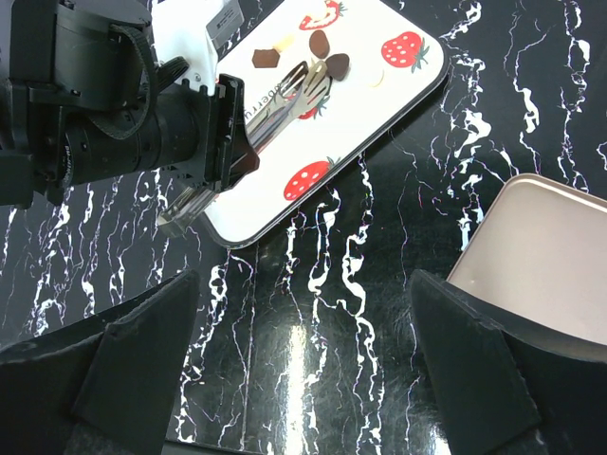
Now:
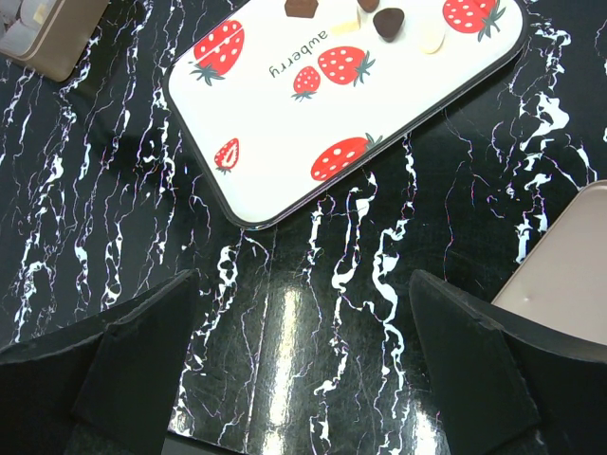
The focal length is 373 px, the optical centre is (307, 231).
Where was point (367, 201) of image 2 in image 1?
[333, 213]
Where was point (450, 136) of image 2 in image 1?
[396, 151]
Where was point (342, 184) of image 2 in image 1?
[311, 201]
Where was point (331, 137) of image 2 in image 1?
[298, 164]
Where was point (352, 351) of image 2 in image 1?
[330, 345]
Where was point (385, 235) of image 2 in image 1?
[350, 241]
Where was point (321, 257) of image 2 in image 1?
[298, 266]
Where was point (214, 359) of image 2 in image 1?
[211, 368]
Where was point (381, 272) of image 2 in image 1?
[350, 273]
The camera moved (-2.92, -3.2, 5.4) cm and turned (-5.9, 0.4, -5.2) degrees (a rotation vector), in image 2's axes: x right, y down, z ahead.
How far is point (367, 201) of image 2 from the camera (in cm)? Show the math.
Same point in image 1: (333, 213)
Lens distortion: small
Corrected for the turn = (333, 213) rotated by (5.9, -0.4, 5.2) degrees = (334, 177)
Shift in x = 334 - 367 = -33 px
Pixels from centre = 334 - 307 = 27 px
Depth = (focal length * move right - pixels from centre * move ahead) / shift = (373 * (-2.92) - 27 * 5.4) / (-33) = (-1089.16 - 145.8) / (-33) = -1234.96 / (-33) = 37.4 cm
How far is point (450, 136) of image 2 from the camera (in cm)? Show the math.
Same point in image 1: (396, 151)
Lens distortion: small
Corrected for the turn = (396, 151) rotated by (5.9, -0.4, 5.2) degrees = (404, 119)
Shift in x = 404 - 450 = -46 px
Pixels from centre = 404 - 307 = 97 px
Depth = (focal length * move right - pixels from centre * move ahead) / shift = (373 * (-2.92) - 97 * 5.4) / (-46) = (-1089.16 - 523.8) / (-46) = -1612.96 / (-46) = 35.1 cm
